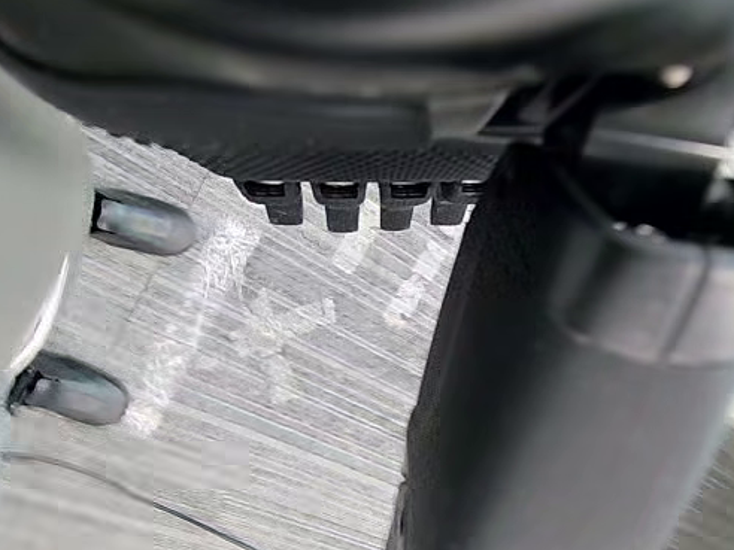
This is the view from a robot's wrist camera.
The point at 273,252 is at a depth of 60.5cm.
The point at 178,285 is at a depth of 57.3cm.
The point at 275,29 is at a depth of 4.4cm.
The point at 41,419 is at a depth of 54.3cm.
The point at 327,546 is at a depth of 70.9cm.
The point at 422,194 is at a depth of 12.0cm.
